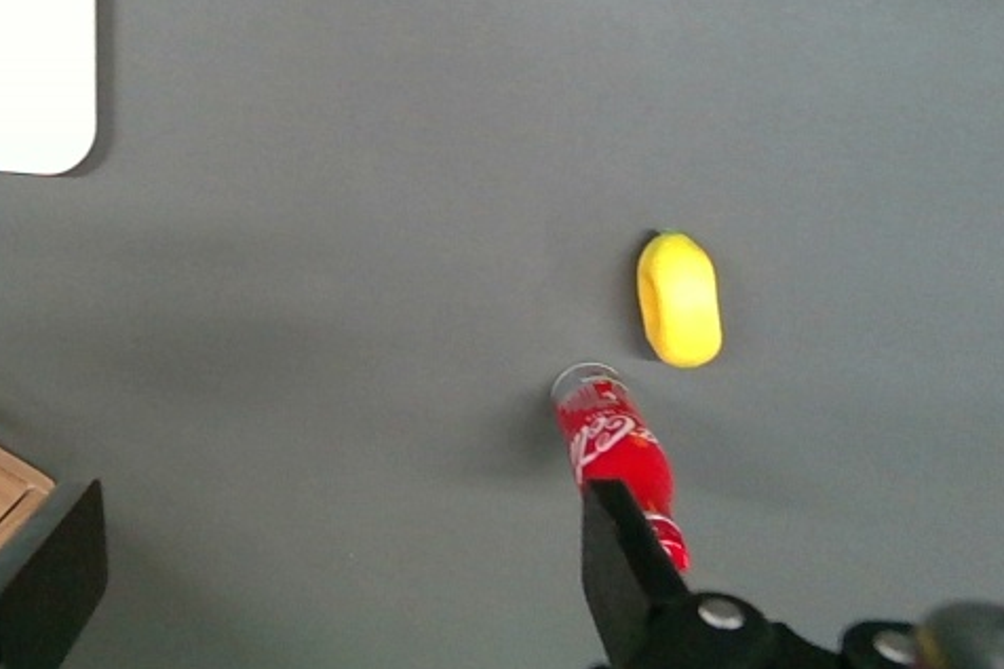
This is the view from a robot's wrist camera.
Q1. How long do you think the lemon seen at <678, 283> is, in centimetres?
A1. 8.3 cm

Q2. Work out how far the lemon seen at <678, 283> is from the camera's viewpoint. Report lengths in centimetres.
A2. 48.9 cm

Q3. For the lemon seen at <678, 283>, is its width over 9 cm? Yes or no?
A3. no

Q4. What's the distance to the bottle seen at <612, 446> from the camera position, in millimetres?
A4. 445 mm

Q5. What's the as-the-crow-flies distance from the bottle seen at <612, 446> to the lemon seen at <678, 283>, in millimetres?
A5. 109 mm

